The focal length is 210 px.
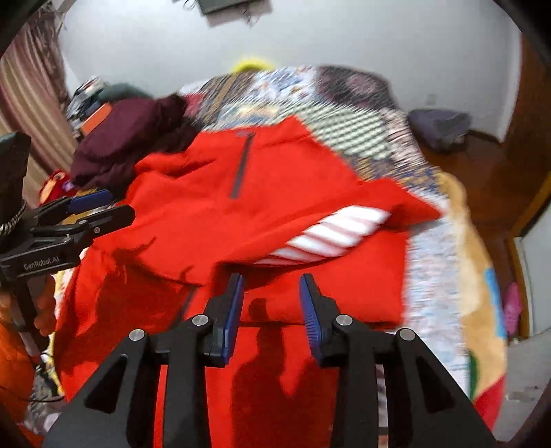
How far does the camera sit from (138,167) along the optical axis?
0.32 metres

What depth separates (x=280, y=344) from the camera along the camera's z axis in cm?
12.8

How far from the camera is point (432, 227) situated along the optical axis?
0.18 m

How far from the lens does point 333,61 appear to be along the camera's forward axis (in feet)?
3.09

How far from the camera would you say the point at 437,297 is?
0.13 metres

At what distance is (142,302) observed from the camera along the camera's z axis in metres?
0.20

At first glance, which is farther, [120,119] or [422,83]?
[422,83]

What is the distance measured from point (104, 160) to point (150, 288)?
0.948 feet

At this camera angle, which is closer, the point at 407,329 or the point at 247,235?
the point at 407,329

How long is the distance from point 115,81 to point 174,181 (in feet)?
5.76

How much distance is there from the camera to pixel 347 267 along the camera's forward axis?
0.14 meters

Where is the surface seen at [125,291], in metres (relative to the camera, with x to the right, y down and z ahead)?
(-0.178, 0.078, 0.211)

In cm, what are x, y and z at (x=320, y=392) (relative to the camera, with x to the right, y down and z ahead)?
(3.0, 9.7, 9.6)

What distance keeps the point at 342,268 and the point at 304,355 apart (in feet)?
0.21

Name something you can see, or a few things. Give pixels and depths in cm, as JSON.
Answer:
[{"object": "grey bag", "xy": [437, 124], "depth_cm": 82.1}]

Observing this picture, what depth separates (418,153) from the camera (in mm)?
349

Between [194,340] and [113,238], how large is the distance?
28.6 centimetres

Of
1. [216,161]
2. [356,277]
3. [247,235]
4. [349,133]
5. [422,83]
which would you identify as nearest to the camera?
[356,277]
